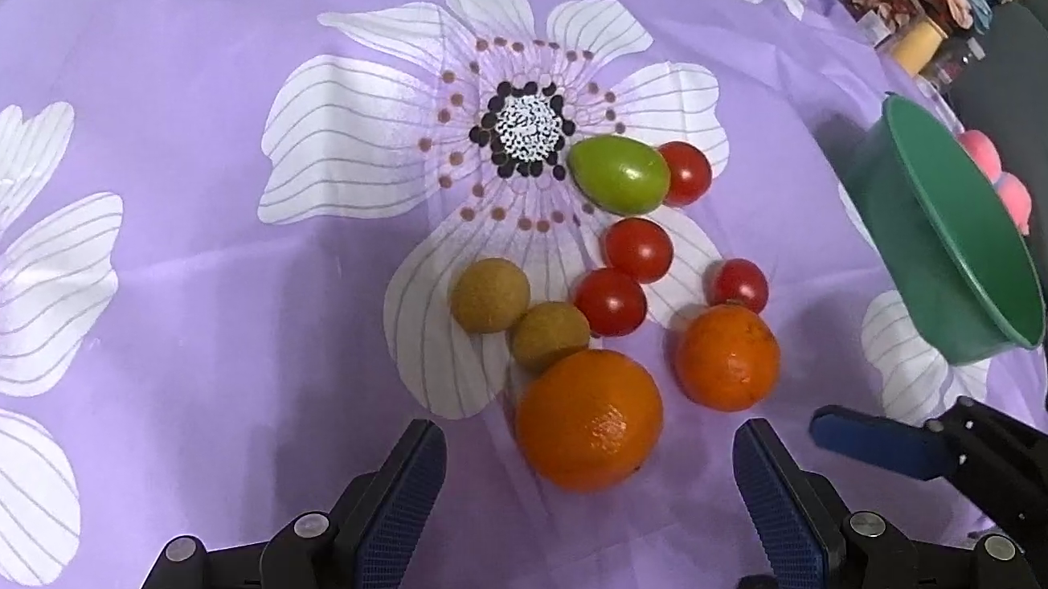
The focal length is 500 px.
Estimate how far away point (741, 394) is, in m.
0.178
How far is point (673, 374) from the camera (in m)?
0.201
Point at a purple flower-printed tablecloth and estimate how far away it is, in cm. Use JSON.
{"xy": [196, 66], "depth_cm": 15.7}
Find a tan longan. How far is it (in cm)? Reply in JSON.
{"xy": [551, 334], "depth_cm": 16.6}
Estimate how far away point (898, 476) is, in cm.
20.4
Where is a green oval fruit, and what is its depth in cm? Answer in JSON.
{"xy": [620, 172], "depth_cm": 20.8}
